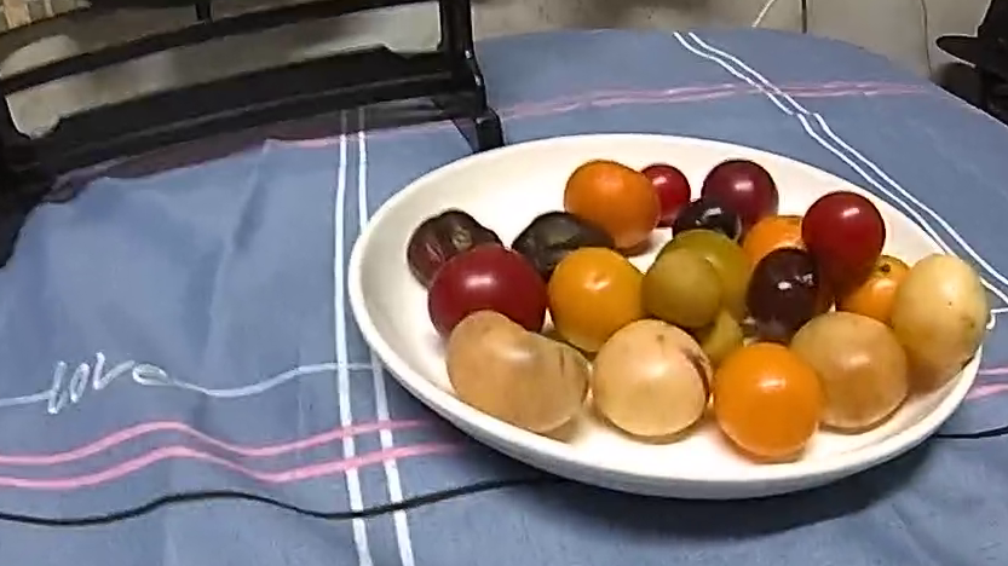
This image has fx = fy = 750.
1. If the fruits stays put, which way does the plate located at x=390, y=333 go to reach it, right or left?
right
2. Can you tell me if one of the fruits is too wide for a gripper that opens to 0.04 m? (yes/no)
no
